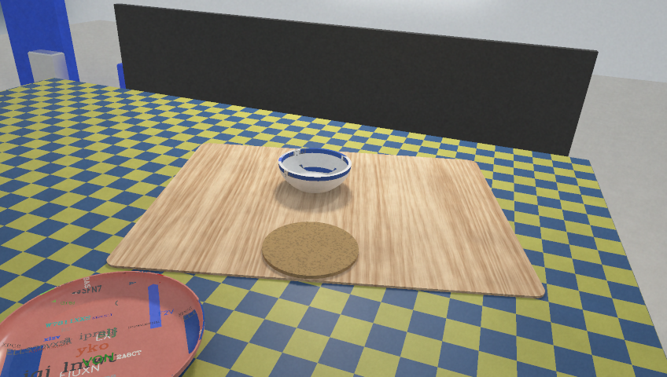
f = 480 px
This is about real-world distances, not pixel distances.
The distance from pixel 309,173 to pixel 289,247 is 184 mm.
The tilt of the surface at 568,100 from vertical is 0°.
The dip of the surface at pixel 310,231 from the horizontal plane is 0°.
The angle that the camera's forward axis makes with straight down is 63°.
